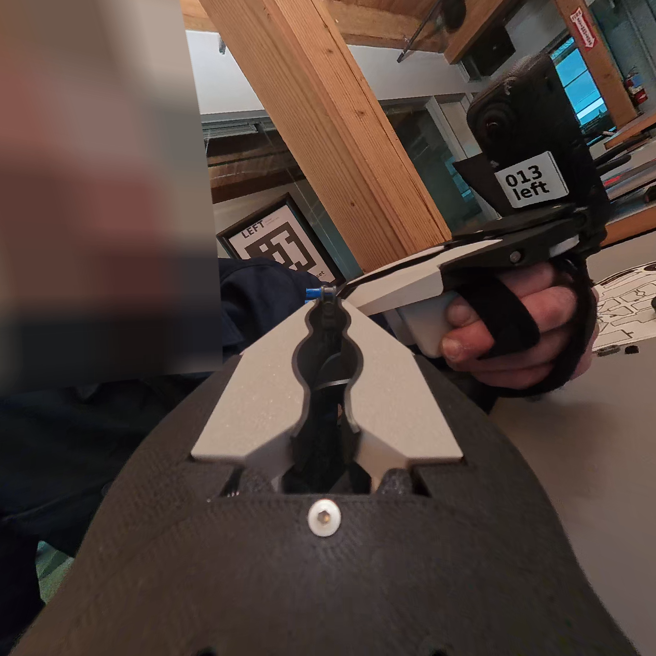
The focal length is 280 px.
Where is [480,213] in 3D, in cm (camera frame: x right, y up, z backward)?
(223.8, 168.2, -403.8)

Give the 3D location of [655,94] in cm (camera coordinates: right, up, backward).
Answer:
(459.8, 328.4, -386.5)

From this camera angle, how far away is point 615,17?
3.827 meters

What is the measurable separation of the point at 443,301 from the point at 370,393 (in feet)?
0.339

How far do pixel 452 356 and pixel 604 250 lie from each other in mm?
503

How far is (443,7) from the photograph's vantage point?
11.738 ft

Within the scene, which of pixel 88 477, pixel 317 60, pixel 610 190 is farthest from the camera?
pixel 317 60

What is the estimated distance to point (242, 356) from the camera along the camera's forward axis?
0.094 meters

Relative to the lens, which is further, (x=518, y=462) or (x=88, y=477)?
(x=88, y=477)

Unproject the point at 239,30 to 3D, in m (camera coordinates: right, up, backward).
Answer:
(-0.204, 0.686, -0.634)

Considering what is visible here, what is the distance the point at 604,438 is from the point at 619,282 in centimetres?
26.9

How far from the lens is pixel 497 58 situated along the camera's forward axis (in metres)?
4.366

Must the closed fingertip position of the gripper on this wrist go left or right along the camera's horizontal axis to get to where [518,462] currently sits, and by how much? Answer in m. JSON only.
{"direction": "right", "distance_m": 0.043}

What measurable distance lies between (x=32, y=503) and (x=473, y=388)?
0.403 meters

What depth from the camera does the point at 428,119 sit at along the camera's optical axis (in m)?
3.868

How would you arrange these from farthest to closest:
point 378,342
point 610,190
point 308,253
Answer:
1. point 308,253
2. point 610,190
3. point 378,342

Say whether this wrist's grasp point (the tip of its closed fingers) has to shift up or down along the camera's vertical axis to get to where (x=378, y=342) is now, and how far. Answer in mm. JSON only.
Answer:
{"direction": "down", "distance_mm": 20}

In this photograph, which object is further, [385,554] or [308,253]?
[308,253]

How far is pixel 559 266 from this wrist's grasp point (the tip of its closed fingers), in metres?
0.139

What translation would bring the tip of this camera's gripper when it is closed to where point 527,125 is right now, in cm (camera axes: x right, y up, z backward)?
(11.2, 9.9, -0.3)

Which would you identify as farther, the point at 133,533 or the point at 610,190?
the point at 610,190

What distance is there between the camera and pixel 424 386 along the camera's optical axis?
0.270 ft

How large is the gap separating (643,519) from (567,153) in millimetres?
197

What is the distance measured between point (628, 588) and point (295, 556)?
0.175 metres

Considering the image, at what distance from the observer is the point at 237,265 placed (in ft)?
1.357

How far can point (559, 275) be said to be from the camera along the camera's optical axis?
0.162 metres

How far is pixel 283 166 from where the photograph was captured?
2.563 meters
